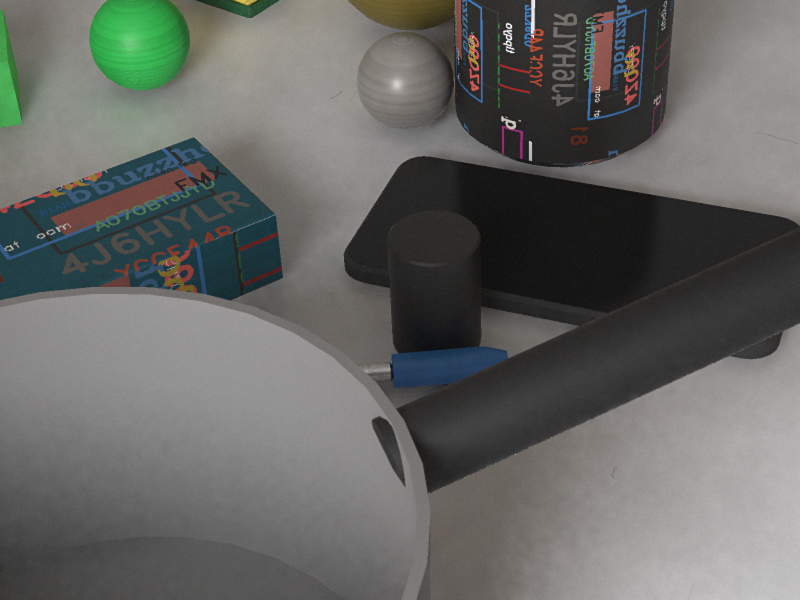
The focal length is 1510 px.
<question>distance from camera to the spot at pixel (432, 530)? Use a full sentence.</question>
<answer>The scene depth at the spot at pixel (432, 530) is 454 mm.</answer>
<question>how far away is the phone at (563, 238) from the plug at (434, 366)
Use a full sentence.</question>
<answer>From the plug at (434, 366) to the phone at (563, 238) it is 85 mm.</answer>
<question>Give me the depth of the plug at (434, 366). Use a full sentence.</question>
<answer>Seen from the camera, the plug at (434, 366) lies at a depth of 496 mm.</answer>
